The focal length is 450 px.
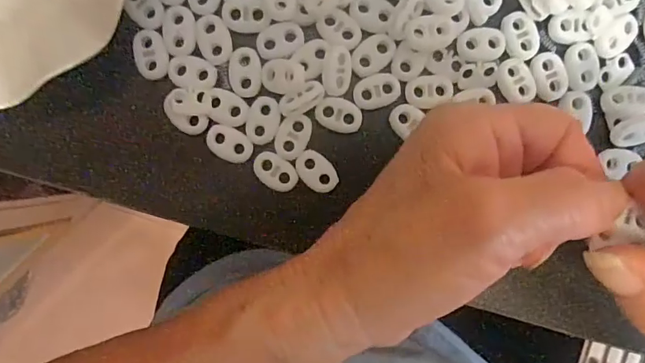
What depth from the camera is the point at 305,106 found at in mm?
215

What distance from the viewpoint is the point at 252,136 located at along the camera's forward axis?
21.8cm

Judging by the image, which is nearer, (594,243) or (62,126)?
(594,243)

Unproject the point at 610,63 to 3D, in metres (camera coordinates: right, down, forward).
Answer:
(0.138, -0.056, 0.220)

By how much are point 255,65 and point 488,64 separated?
0.359 ft

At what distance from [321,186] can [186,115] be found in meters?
0.072

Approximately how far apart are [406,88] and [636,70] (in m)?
0.111

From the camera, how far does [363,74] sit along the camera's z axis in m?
0.219

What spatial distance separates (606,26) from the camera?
21.4cm

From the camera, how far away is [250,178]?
0.218 meters

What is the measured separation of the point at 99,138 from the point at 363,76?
127 millimetres

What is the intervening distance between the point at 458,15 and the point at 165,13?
0.137 meters

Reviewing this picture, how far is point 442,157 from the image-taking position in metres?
0.142

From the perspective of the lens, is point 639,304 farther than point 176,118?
No

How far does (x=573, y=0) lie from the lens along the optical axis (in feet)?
0.692

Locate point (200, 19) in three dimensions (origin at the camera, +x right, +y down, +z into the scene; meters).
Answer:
(-0.057, -0.075, 0.216)

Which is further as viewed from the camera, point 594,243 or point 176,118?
point 176,118

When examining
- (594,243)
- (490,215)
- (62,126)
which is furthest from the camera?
(62,126)

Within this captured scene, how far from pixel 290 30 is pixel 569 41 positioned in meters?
0.132

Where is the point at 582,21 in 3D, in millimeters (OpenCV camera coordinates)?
(122, -74, 216)

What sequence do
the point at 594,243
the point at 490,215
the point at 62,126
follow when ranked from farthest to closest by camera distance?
the point at 62,126 → the point at 594,243 → the point at 490,215

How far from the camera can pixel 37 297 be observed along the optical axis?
100.6cm

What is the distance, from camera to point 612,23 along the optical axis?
0.215m
